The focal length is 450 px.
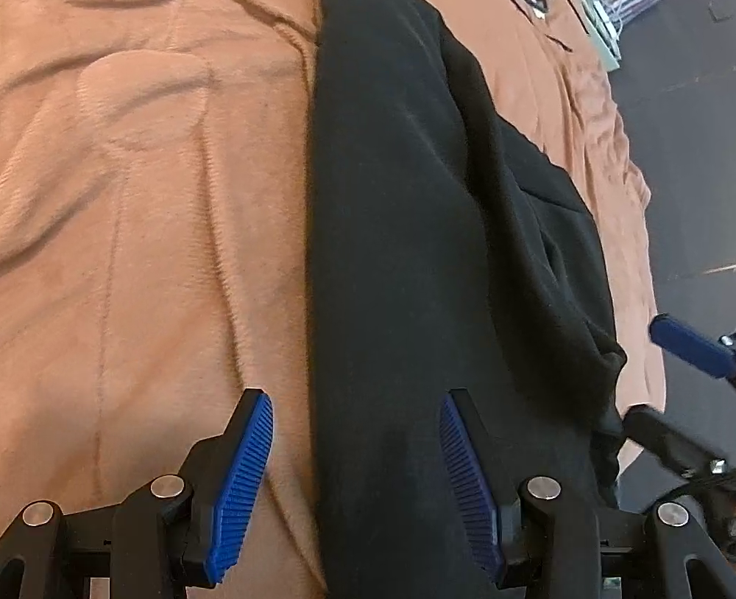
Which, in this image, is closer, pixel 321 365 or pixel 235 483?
pixel 235 483

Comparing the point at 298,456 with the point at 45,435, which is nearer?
the point at 45,435

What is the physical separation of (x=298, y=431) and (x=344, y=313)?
48 millimetres

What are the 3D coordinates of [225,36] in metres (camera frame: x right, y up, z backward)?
(-0.062, 0.116, -0.169)

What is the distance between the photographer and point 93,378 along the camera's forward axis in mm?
118

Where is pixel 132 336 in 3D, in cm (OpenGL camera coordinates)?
(-7.4, -1.2, -12.9)

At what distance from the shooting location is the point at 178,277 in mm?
143

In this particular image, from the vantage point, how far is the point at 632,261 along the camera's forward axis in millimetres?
570

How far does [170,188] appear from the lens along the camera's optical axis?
5.72 inches

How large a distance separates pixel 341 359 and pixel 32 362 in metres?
0.100

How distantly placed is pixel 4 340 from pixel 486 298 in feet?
0.630

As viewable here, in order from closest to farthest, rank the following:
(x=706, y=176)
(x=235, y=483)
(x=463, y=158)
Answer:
(x=235, y=483) → (x=463, y=158) → (x=706, y=176)

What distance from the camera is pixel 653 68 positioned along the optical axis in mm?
1281

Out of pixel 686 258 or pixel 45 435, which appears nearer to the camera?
pixel 45 435

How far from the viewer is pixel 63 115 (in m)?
0.117

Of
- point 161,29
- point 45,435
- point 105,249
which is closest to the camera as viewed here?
point 45,435

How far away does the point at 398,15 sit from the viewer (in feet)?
0.667

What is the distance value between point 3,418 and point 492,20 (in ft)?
1.638

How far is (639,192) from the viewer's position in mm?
679

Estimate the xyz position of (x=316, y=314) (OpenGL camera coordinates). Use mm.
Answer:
(-18, -5, -155)

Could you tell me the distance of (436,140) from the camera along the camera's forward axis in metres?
0.202

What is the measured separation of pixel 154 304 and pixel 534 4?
64.6cm

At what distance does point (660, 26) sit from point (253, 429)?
1939 mm
